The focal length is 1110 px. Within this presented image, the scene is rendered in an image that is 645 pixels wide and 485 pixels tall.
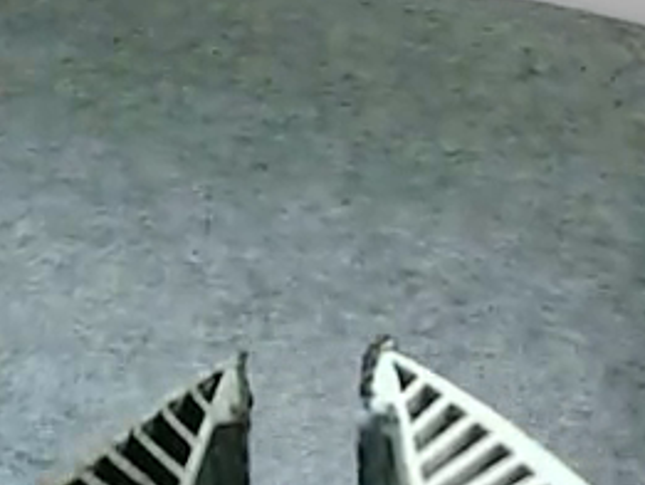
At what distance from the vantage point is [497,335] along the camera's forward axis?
13.31 inches

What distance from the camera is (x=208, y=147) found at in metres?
0.395

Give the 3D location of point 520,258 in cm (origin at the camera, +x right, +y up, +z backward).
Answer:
(6.4, -0.5, -36.4)

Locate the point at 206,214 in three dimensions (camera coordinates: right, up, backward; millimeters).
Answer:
(-39, 9, -369)

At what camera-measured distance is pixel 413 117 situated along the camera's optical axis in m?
0.417

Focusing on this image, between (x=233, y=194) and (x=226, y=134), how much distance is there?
3.3cm

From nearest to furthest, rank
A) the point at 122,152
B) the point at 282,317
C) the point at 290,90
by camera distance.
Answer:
the point at 282,317, the point at 122,152, the point at 290,90

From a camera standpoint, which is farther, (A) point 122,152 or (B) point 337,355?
(A) point 122,152

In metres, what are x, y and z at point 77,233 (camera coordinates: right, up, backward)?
(-0.079, 0.003, -0.358)

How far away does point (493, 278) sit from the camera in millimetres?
356

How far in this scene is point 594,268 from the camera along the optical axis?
36.2 centimetres

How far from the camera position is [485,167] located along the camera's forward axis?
1.304ft

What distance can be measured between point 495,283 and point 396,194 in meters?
0.051

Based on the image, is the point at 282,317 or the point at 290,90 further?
the point at 290,90

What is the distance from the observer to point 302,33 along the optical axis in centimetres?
45.5

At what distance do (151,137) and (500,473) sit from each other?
31.1 cm

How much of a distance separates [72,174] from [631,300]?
189 millimetres

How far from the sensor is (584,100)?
0.433m

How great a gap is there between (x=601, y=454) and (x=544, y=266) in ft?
0.242

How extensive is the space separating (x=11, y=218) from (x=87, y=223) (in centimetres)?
2.5

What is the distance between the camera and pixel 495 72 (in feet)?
1.455

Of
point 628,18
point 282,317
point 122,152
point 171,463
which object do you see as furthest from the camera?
point 628,18

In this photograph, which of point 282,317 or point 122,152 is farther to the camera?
point 122,152
